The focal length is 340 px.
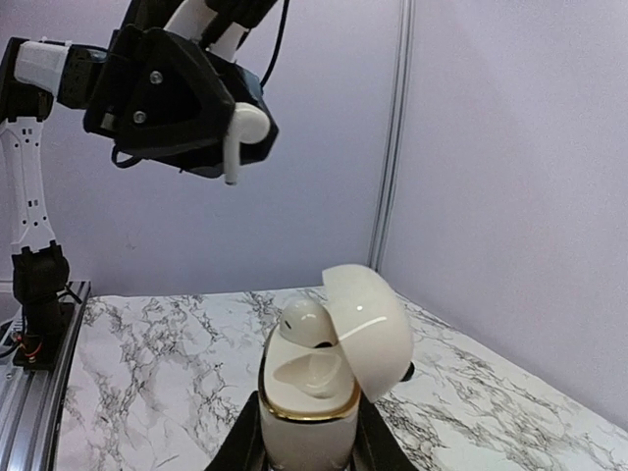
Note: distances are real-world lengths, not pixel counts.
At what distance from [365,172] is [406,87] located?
26.1 centimetres

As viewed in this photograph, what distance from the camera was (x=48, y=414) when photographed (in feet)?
0.91

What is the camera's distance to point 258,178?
748 mm

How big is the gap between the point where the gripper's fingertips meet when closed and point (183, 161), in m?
0.15

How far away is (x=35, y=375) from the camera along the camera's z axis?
0.33 meters

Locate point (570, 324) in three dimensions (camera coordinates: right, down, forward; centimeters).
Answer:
(45.1, 15.5, 43.8)

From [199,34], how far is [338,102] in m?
0.66

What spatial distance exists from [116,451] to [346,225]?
0.74 metres

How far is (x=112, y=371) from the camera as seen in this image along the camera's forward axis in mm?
388

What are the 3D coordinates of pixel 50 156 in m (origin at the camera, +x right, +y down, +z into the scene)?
(-0.510, -0.154, 0.533)

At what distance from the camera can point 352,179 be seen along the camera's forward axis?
860mm

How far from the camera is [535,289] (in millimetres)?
510

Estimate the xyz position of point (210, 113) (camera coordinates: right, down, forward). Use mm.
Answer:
(-36, -45, 119)

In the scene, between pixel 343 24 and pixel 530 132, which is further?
pixel 343 24

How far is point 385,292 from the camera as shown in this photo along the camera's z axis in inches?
3.18

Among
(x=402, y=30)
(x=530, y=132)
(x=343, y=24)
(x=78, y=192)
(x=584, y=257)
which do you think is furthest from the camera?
(x=402, y=30)

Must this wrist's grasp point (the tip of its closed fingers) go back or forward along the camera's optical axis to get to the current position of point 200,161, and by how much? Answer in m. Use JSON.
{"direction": "forward", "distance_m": 0.082}

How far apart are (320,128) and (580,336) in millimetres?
701

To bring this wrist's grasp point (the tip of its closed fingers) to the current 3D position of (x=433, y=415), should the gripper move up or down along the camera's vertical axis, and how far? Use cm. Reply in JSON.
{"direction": "down", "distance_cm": 19.4}

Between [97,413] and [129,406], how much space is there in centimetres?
4.1

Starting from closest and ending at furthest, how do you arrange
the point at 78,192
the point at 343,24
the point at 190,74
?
1. the point at 190,74
2. the point at 78,192
3. the point at 343,24

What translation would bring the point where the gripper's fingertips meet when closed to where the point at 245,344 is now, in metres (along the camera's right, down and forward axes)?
(-0.097, 0.128, 0.427)

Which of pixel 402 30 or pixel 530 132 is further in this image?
pixel 402 30

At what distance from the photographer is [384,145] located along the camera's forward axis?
880 millimetres

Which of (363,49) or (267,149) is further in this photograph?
(363,49)

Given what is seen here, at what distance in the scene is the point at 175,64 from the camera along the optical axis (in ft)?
0.44

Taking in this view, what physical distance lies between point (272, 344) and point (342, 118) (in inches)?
31.25
